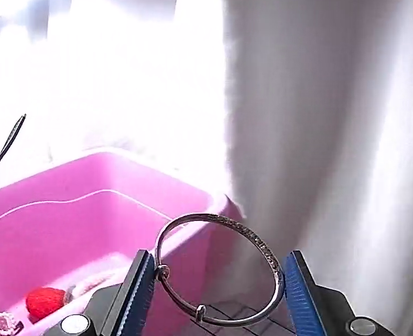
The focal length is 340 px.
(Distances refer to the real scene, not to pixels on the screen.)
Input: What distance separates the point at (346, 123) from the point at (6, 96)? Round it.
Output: 58 centimetres.
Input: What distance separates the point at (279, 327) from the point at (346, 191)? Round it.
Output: 22 centimetres.
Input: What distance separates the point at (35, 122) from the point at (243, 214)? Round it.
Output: 49 centimetres.
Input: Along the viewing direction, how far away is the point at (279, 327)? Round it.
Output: 43 centimetres.
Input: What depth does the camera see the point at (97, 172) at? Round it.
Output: 50 centimetres.
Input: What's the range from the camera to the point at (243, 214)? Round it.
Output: 39 centimetres.
